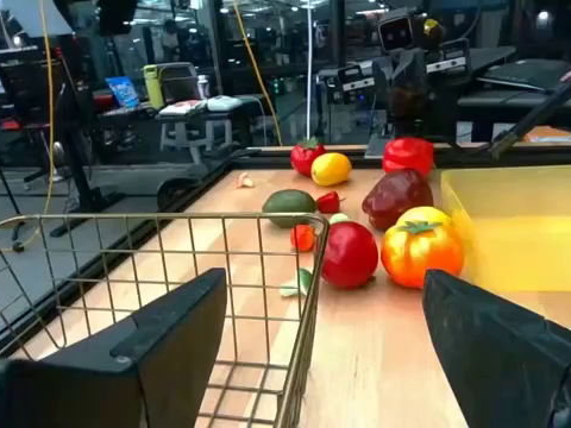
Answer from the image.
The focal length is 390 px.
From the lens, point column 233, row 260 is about 48.1 cm away.
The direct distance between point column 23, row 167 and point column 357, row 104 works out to 385.3 cm.
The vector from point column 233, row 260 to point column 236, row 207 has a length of 17.1 cm.
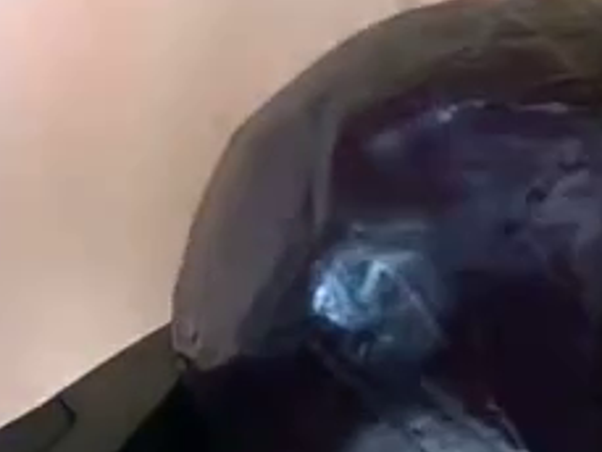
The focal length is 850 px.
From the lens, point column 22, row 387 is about 14.4 cm away.
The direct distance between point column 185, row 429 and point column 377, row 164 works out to 3.4 cm.
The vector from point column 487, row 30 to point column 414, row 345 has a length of 2.8 cm.
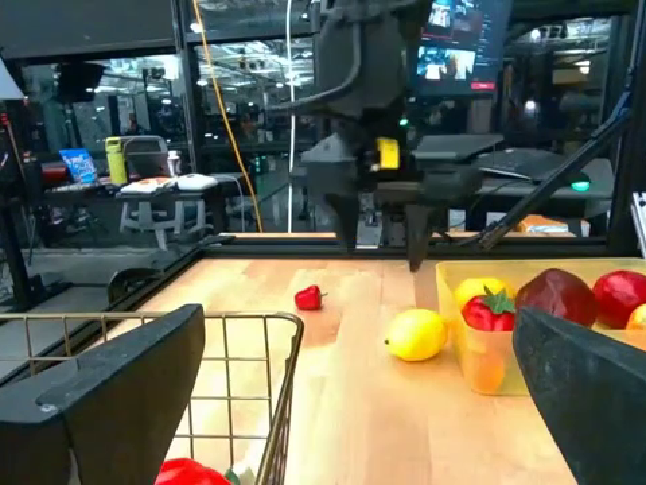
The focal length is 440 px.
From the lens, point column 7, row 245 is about 236.8 cm away.
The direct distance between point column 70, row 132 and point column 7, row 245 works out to 147.0 cm.
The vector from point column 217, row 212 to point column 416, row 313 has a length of 187.7 cm.
